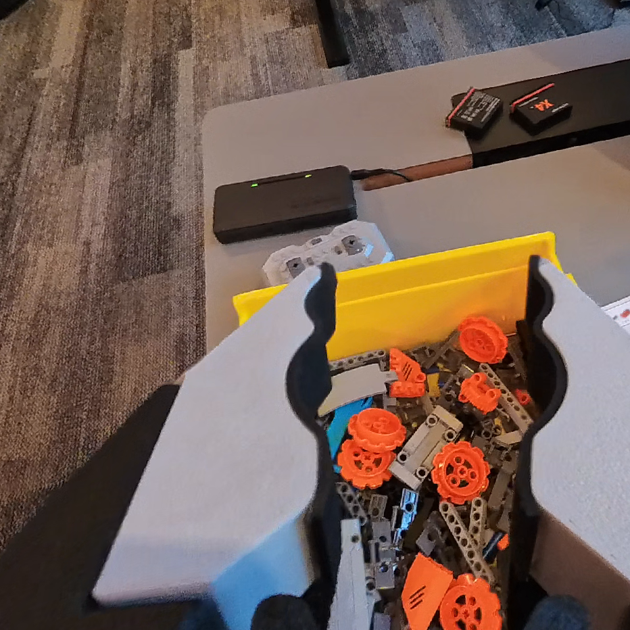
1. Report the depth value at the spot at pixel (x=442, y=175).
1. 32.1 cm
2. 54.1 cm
2. 54.1 cm
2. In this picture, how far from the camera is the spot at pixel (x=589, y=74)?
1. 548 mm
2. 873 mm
1. 548 mm
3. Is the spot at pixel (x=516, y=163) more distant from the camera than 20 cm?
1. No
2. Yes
2. Yes
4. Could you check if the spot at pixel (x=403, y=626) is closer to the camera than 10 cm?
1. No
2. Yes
1. No
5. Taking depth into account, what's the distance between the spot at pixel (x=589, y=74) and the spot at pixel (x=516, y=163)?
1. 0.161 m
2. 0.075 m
1. 0.161 m
